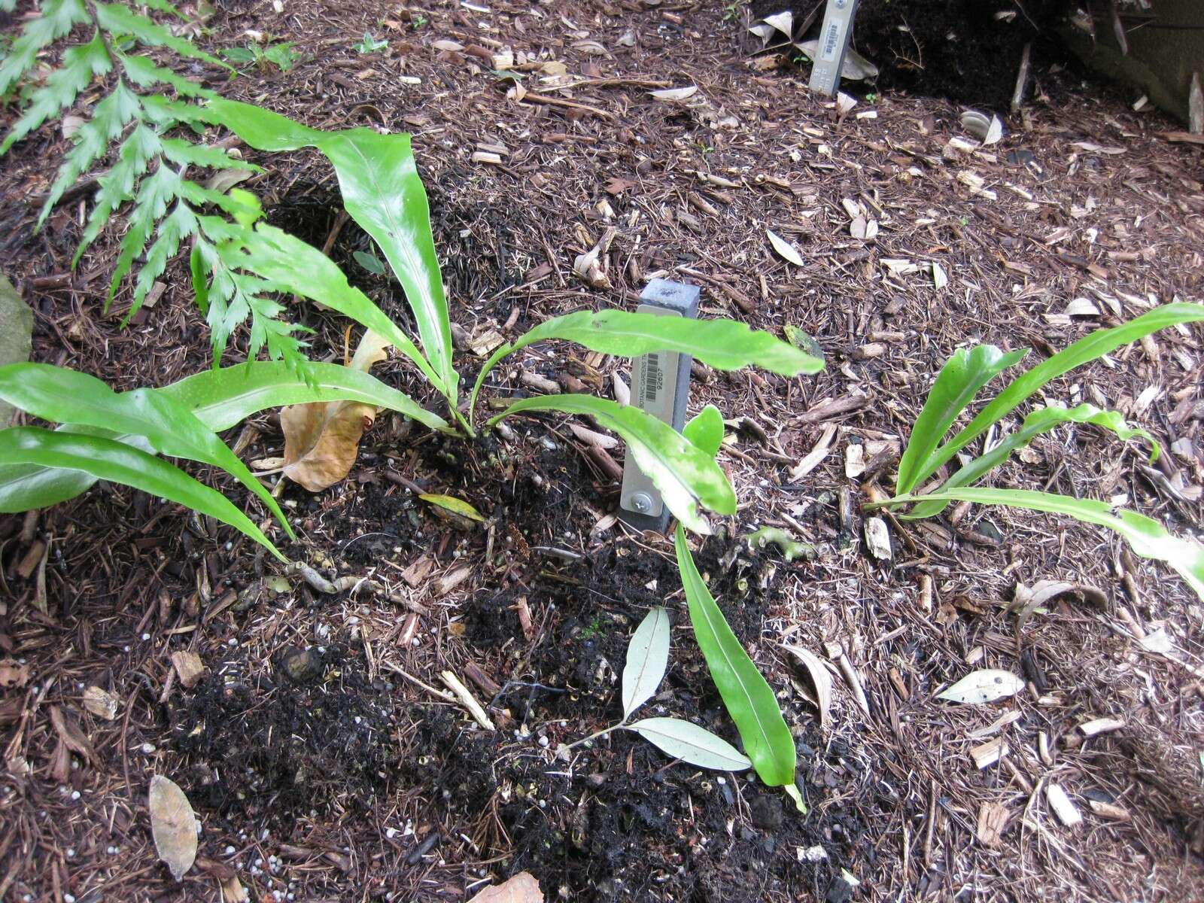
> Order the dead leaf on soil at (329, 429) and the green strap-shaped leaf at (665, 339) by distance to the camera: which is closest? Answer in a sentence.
The green strap-shaped leaf is closer to the camera.
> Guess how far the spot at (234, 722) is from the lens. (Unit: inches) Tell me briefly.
Maybe 19.3 inches.
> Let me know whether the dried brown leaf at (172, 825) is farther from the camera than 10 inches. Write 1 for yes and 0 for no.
1
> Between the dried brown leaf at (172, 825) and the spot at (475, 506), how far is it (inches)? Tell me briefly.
Somewhere around 9.2 inches.
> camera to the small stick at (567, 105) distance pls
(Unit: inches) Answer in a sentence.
I'd estimate 31.3 inches.
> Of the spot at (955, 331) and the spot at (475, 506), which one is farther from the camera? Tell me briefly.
The spot at (955, 331), I'd say.
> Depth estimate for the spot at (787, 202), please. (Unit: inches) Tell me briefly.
Approximately 30.1 inches.
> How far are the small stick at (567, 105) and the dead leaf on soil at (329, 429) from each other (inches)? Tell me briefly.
Straight line: 15.5 inches.
